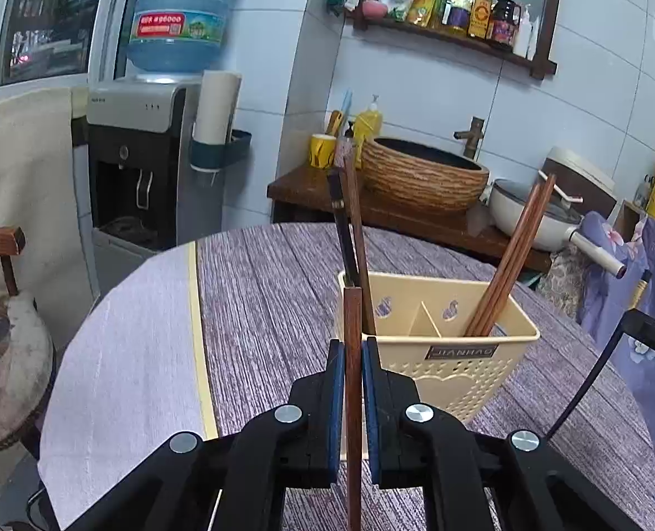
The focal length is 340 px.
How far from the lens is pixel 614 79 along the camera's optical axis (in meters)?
0.799

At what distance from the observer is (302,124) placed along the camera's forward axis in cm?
98.2

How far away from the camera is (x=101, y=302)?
36.4 cm

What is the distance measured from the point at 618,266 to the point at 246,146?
38.25 inches

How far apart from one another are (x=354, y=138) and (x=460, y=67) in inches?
18.54

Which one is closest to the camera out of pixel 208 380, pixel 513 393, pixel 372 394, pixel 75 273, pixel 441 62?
pixel 372 394

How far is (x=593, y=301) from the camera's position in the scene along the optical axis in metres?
0.689

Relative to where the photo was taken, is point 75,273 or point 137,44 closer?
point 137,44

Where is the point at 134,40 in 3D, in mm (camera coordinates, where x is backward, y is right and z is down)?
(-587, -477, -532)

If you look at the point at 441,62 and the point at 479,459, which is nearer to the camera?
the point at 479,459

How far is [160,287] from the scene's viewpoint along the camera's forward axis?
414 mm

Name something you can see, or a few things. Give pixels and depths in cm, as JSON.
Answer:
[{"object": "brown wooden chopstick", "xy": [353, 332], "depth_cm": 11.5}, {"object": "cream plastic utensil holder", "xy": [468, 366], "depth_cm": 20.7}]

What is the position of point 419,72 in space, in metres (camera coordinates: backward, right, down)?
(-1.031, 0.316, -0.684)

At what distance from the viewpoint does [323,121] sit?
1.178 meters

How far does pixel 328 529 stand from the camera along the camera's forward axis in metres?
0.202

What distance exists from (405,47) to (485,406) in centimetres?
115.3

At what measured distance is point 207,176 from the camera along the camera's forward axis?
0.764m

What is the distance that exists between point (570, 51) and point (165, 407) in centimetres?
148.5
